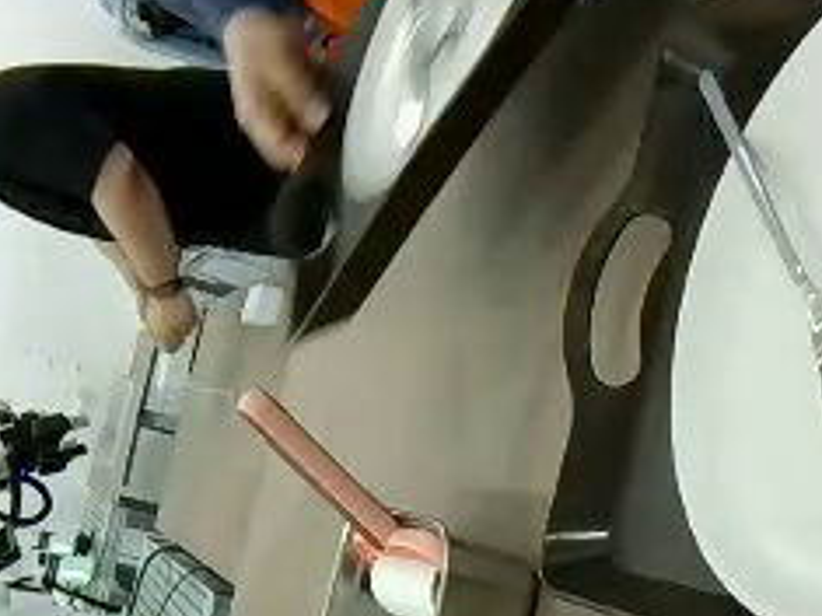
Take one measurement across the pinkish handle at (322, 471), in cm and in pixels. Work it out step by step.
Actual size: about 11.0 cm
Opposite edges: (243, 392), (389, 538)
Size in pixels = sqrt((389 - 243)^2 + (538 - 392)^2) = 206 px
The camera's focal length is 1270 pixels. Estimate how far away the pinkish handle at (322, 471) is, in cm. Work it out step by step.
Depth = focal length * actual size / size in pixels = 1270 * 11.0 / 206 = 67.8 cm
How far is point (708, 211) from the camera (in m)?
0.53
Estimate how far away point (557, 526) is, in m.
0.59
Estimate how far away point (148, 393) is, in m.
4.10
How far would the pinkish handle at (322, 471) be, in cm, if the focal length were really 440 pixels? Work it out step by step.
Depth = focal length * actual size / size in pixels = 440 * 11.0 / 206 = 23.5 cm
